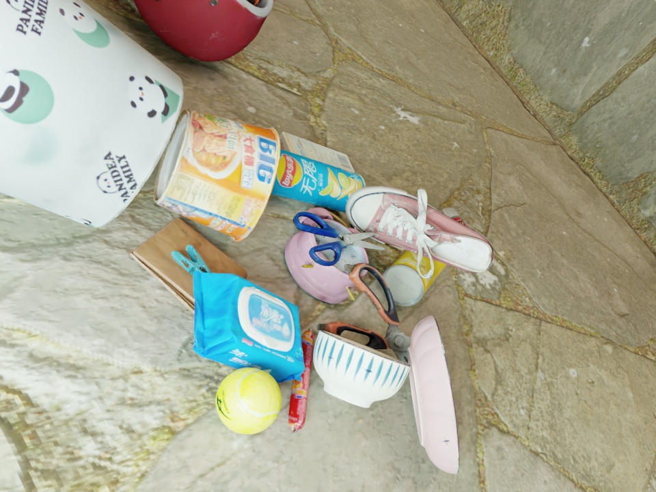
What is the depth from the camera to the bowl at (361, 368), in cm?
74.5
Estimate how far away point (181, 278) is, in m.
0.718
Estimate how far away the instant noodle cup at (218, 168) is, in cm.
76.8
